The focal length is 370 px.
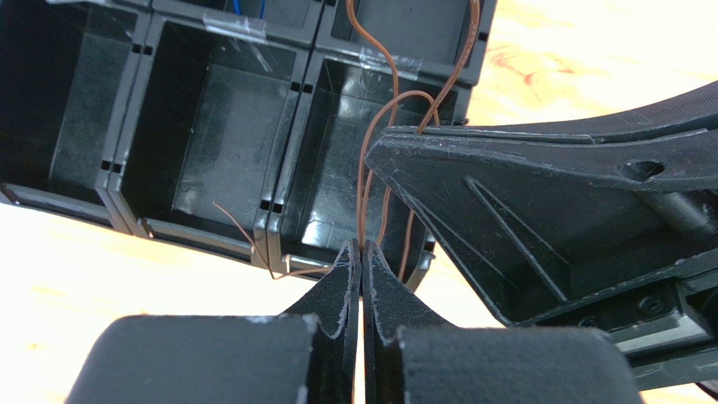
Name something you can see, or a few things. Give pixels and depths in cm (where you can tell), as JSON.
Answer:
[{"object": "thin orange-brown cable", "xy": [359, 202]}, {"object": "black compartment box", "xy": [211, 110], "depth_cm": 34.2}]

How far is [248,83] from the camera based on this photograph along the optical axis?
0.342 meters

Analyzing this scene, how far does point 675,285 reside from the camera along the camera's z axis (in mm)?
92

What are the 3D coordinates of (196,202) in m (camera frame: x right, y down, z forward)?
(-0.158, -0.002, 0.342)

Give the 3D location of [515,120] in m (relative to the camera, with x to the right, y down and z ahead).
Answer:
(0.142, -0.080, 0.340)

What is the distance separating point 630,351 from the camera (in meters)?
0.102

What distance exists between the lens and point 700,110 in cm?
9.5

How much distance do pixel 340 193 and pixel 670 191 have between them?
271mm

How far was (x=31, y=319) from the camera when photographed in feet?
1.126

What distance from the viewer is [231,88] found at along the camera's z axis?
0.342 m

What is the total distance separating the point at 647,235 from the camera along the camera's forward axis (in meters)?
0.101

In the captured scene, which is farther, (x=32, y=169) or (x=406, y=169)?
(x=32, y=169)

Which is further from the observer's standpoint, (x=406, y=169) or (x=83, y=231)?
(x=83, y=231)

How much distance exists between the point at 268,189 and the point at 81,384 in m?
0.240

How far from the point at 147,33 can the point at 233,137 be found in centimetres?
10.5

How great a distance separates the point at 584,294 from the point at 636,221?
25 mm

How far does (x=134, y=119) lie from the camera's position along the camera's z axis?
0.265 meters

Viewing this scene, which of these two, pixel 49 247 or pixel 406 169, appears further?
pixel 49 247
